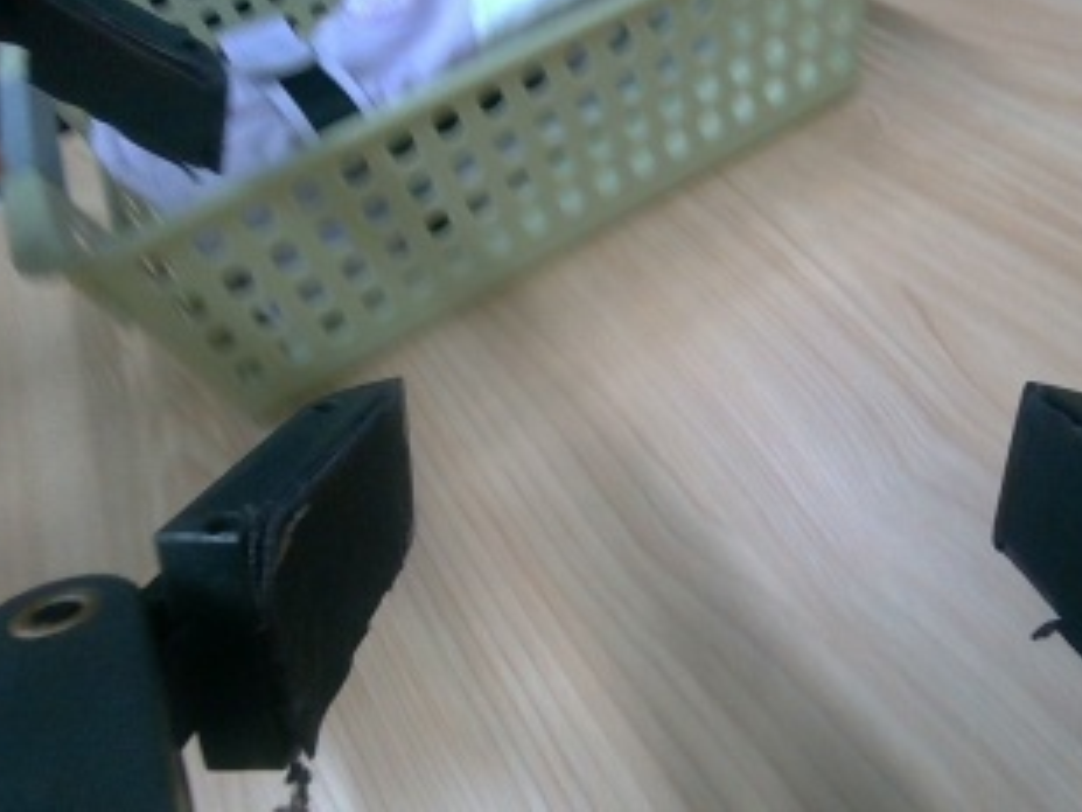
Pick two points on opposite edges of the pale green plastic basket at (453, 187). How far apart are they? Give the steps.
True size ≈ 21.3 cm
Edge pixels: (13, 245), (712, 163)
Apparent size = √((712 − 13)² + (245 − 163)²) = 704 px
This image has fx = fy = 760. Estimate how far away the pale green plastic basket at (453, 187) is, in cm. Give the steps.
Depth = focal length × true size / apparent size = 760 × 21.3 / 704 = 23.0 cm
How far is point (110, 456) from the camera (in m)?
0.26
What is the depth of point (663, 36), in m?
0.24
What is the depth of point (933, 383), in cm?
22.1
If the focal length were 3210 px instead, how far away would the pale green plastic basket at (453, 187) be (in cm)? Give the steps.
Depth = focal length × true size / apparent size = 3210 × 21.3 / 704 = 97.1 cm
